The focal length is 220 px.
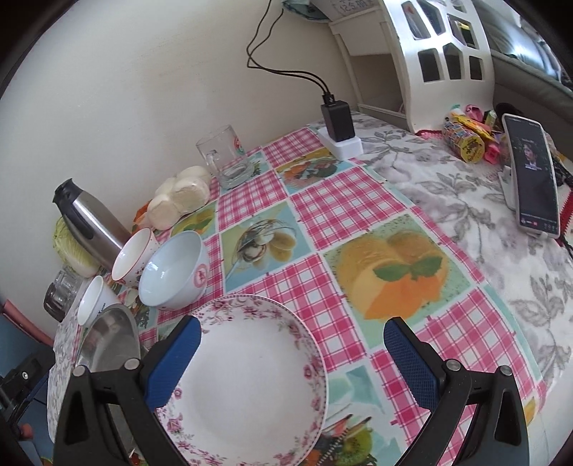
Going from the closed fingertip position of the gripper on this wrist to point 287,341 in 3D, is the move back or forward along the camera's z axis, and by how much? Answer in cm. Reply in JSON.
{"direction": "forward", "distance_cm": 5.3}

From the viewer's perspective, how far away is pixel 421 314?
0.161 metres

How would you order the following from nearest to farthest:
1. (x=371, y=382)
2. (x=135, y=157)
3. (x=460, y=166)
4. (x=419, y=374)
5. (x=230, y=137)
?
(x=419, y=374) → (x=371, y=382) → (x=460, y=166) → (x=230, y=137) → (x=135, y=157)

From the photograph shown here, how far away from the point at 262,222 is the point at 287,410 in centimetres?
24.7

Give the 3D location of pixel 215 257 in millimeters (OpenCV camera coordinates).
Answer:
(-111, 8, 309)

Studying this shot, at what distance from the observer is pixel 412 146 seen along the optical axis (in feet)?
1.037

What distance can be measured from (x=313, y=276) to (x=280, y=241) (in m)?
0.075

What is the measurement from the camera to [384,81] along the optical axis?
1.566 feet

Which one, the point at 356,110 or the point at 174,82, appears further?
the point at 356,110

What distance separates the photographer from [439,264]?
0.180 m

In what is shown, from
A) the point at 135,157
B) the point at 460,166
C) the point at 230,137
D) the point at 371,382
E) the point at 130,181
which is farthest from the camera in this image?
the point at 130,181

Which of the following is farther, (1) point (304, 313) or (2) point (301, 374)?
(1) point (304, 313)

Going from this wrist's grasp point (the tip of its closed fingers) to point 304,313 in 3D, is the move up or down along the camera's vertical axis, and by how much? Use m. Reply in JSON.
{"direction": "down", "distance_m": 0.022}

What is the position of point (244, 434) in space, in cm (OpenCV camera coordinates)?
(-4.0, 15.9, 14.0)

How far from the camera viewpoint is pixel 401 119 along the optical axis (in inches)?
15.68

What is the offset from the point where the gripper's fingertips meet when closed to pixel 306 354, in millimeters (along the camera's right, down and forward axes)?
(11, 45, 33)

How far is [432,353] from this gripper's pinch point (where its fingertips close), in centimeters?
8.3

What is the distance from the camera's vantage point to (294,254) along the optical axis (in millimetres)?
256

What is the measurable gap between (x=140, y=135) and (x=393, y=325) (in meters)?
0.684

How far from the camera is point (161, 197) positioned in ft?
1.278

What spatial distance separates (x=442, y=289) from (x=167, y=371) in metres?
0.212

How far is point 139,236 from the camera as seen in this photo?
1.135ft

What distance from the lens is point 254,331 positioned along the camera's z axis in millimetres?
203

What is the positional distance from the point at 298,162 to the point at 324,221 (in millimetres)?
181

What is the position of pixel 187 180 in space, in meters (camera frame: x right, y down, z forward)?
(-0.206, -0.143, 0.387)

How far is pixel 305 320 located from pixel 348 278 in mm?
59

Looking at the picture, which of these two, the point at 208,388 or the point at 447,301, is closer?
the point at 447,301
